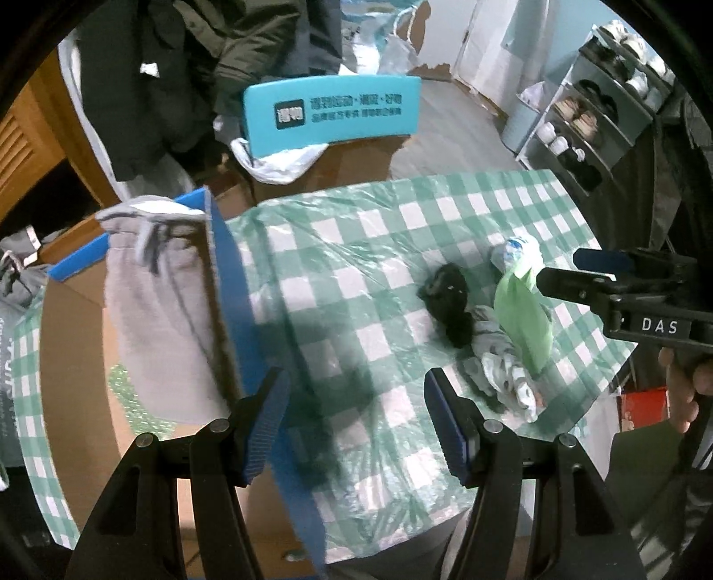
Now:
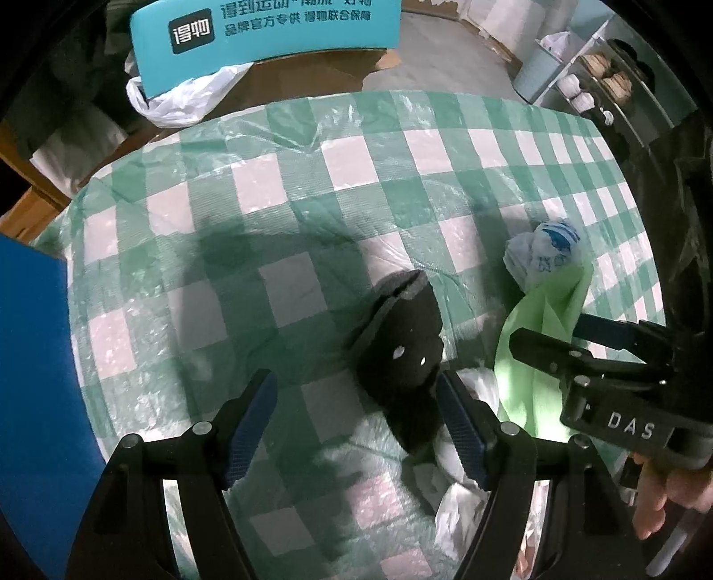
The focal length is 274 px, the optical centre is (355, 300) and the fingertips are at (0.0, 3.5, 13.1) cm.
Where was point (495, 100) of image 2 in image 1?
[481, 174]
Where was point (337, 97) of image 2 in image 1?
[404, 181]
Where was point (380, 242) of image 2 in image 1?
[431, 253]
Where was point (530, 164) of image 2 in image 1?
[504, 209]
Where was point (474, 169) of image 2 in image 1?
[472, 216]
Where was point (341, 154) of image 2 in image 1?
[408, 211]
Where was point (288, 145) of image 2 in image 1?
[384, 205]
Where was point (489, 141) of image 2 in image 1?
[479, 199]
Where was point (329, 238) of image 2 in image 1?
[409, 250]
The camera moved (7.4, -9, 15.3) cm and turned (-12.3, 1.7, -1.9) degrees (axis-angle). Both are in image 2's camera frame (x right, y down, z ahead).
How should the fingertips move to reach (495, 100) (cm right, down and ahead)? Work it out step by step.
In image 1: (481, 174)
Lens distortion: too large to triangulate
Estimated depth ≈ 17.4 cm
Right of the camera ≈ 12.7 cm
Down from the camera ≈ -18.2 cm
Offset = (right, down, depth) - fingertips = (12.7, -18.2, 17.4) - (0.0, 3.5, 13.1) = (12.7, -21.7, 4.3) cm
Is that point where the fingertips would close? no
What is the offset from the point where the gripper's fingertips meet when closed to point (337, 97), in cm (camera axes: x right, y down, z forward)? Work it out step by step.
In image 1: (404, 181)
Lens distortion: too large to triangulate
Estimated depth ≈ 14.7 cm
Right of the camera ≈ -1.2 cm
Down from the camera ≈ -13.7 cm
Offset = (right, down, depth) - fingertips = (-1.2, -13.7, 14.7) - (0.0, 3.5, 13.1) = (-1.2, -17.2, 1.6) cm
Is that point where the fingertips would close? no
